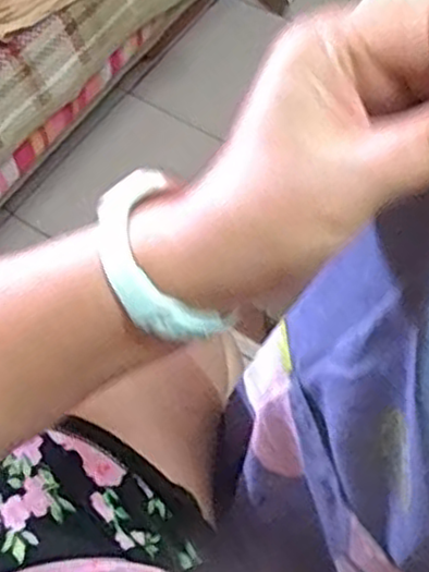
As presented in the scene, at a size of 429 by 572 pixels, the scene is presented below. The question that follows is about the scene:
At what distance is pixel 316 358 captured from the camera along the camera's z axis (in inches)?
15.61

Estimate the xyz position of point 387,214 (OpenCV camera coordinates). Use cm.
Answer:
(6.8, -2.9, 29.6)

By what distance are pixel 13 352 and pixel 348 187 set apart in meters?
0.163

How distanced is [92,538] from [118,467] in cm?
4.9

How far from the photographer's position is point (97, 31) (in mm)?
1022

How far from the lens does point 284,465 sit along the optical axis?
496mm

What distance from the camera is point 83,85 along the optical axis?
1.047 meters

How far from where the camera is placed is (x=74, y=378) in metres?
0.332

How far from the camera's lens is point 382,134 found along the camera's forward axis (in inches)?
8.95

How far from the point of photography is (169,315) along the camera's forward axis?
28.6 centimetres

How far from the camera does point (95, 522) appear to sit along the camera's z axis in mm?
543

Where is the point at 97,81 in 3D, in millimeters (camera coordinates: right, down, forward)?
(-165, -292, 1074)

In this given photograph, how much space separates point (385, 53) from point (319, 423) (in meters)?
0.238

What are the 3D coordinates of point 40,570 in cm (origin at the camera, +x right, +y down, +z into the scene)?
(-11.5, 18.8, 52.7)

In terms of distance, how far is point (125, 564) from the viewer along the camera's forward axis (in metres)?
0.537
